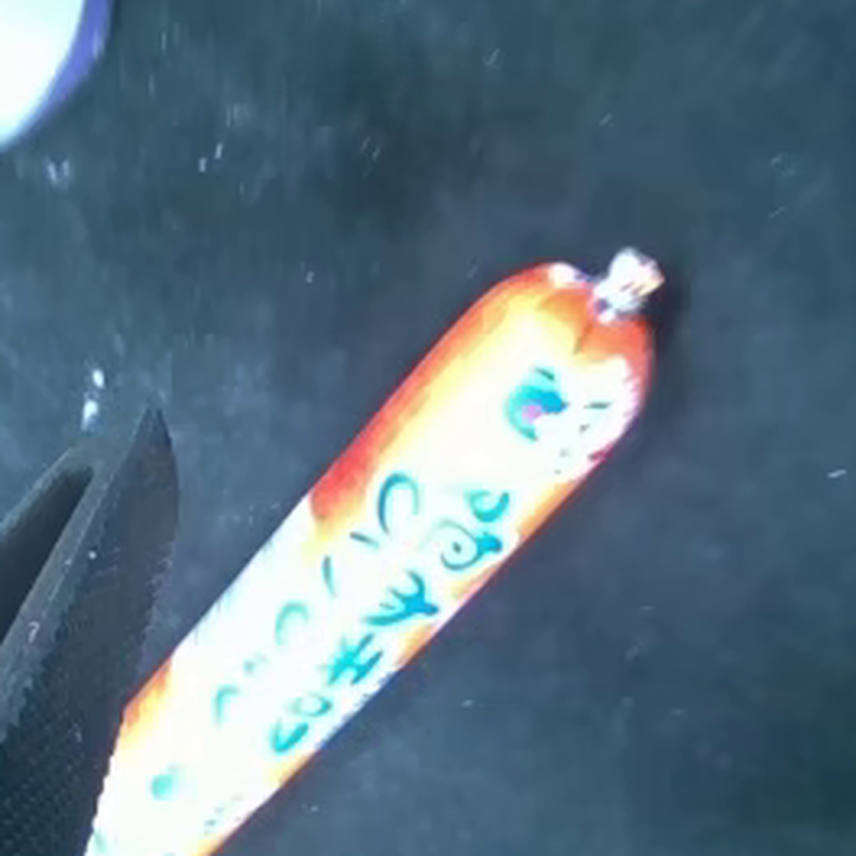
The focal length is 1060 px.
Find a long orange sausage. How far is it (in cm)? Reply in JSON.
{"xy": [517, 403], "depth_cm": 13.4}
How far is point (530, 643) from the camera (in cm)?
18.0
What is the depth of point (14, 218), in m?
0.159
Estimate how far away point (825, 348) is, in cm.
14.9
